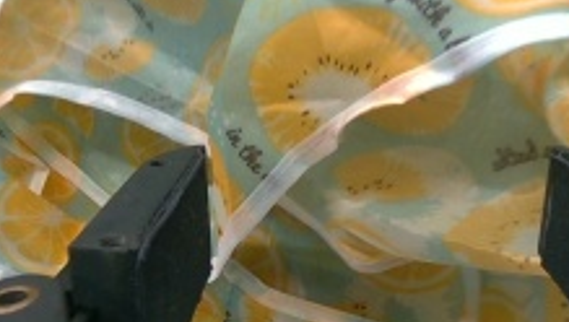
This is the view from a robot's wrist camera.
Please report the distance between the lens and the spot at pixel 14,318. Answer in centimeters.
6.7

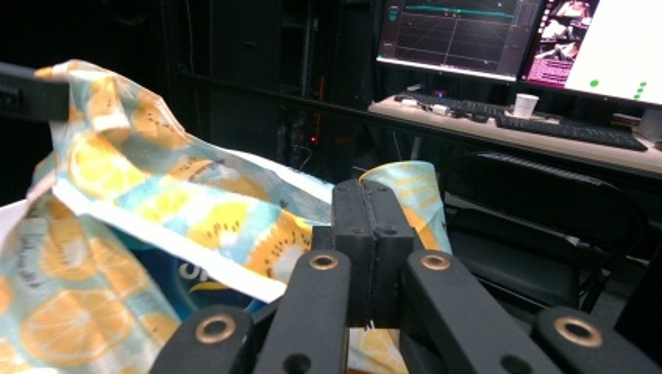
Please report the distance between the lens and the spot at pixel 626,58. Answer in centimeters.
121.0

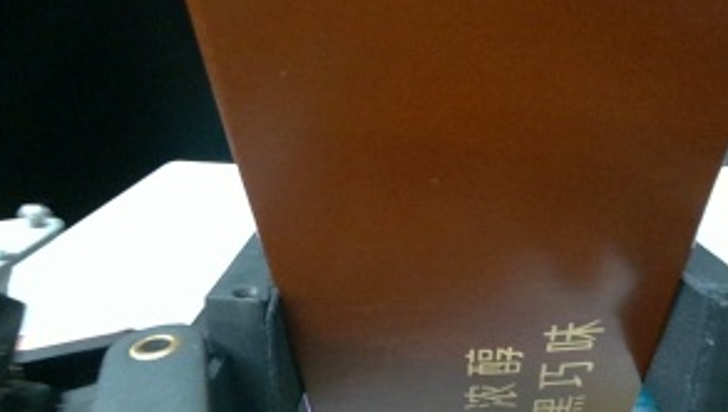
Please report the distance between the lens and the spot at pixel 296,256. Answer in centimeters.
6.9

